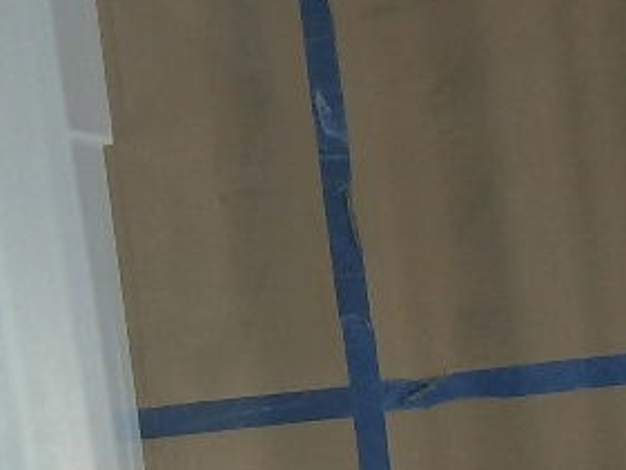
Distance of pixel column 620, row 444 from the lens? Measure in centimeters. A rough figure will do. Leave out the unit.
32
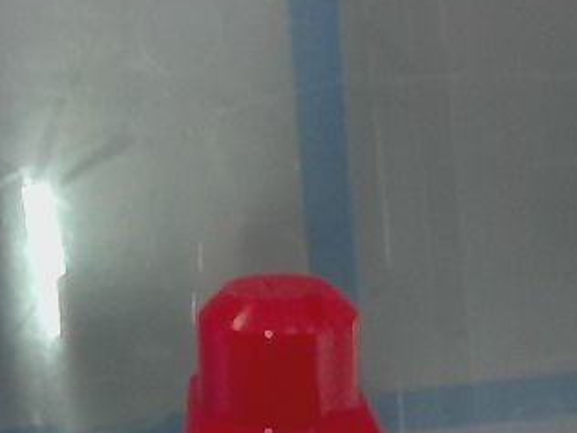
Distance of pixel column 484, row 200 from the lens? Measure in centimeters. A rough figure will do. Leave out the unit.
20
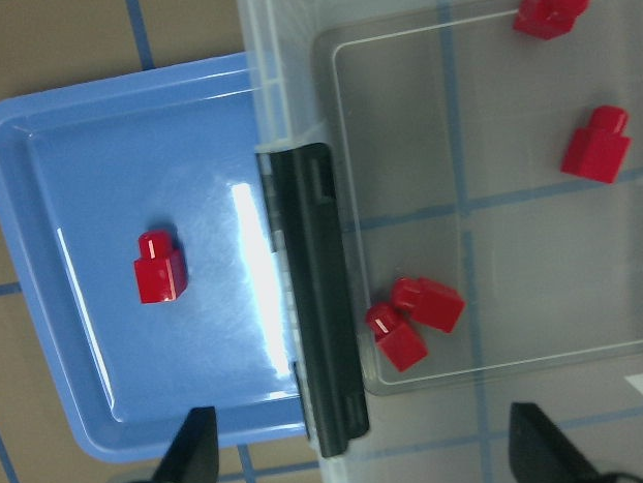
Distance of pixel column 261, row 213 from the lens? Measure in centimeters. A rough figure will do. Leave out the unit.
42
